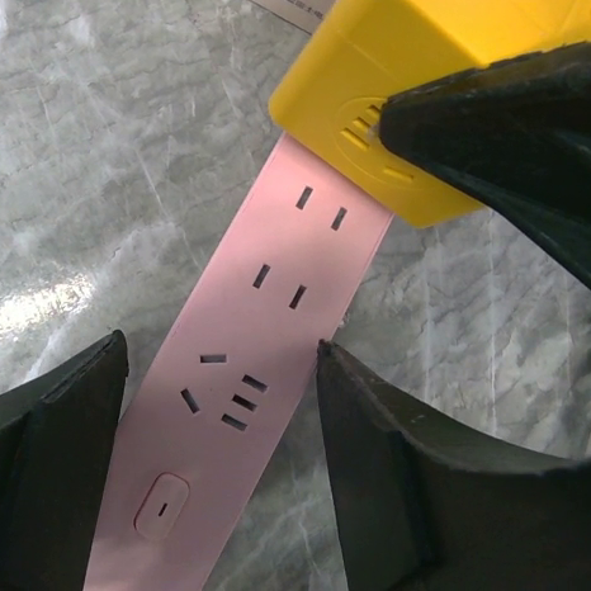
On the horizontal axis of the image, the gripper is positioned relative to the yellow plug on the left.
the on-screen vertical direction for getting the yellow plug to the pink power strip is down
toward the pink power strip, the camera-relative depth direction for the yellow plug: farther
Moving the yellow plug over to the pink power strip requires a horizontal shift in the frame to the left.
